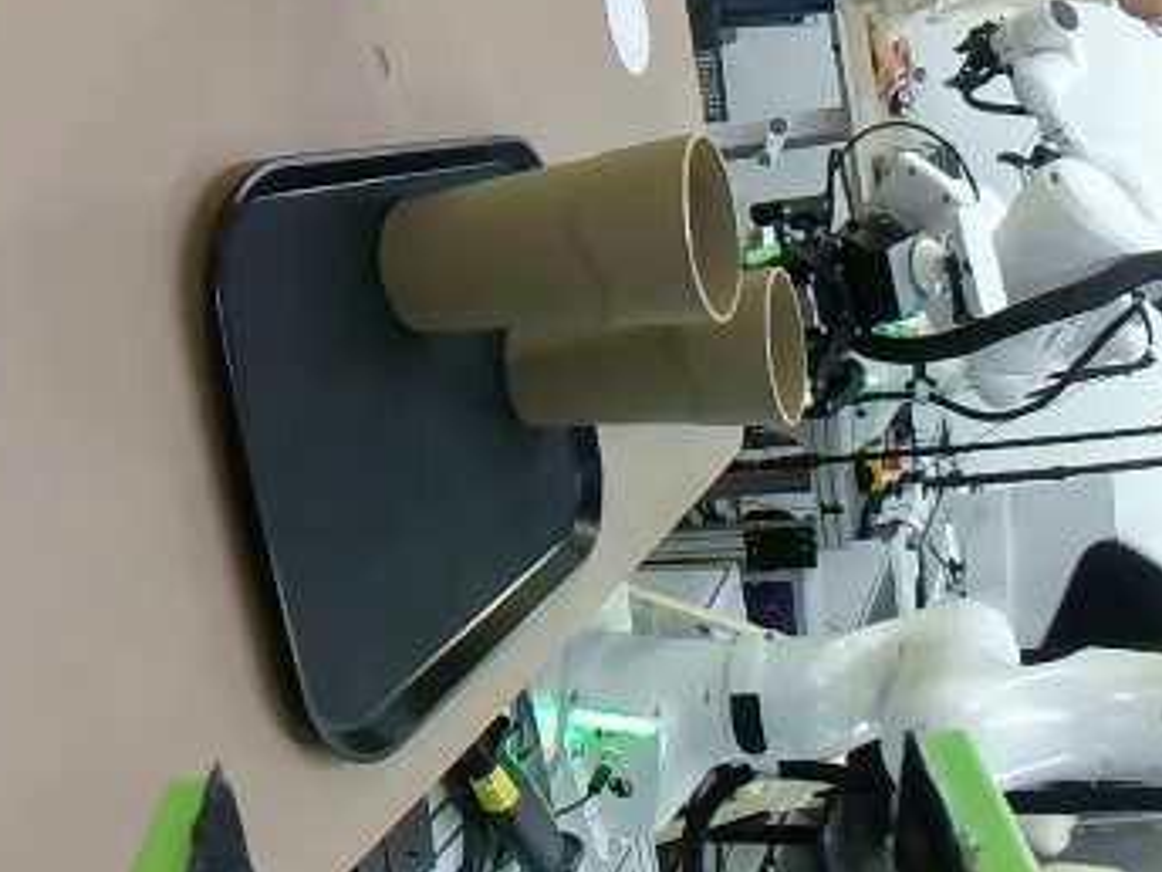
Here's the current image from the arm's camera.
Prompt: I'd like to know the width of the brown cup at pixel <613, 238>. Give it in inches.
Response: 2.9

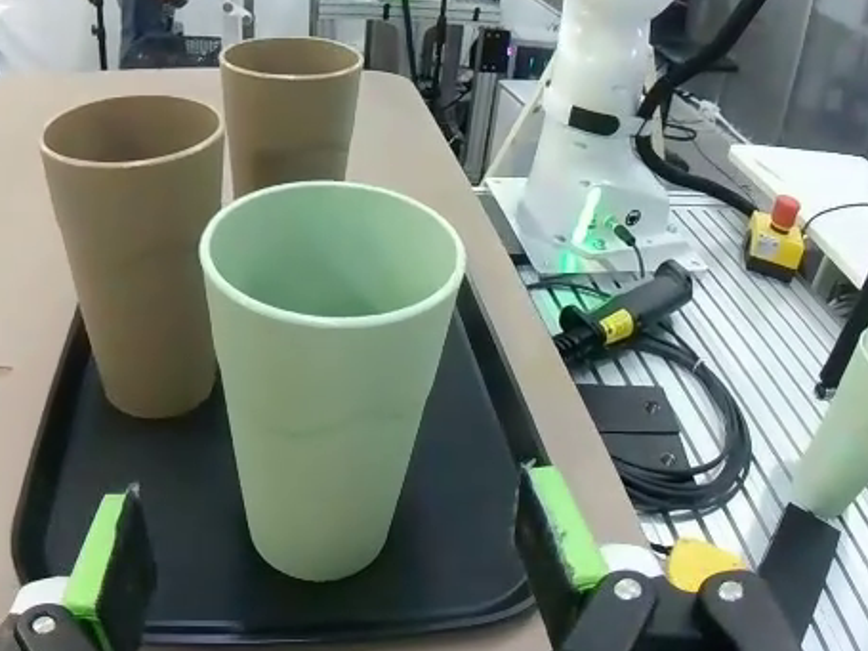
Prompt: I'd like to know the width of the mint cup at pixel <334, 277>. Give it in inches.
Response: 2.9

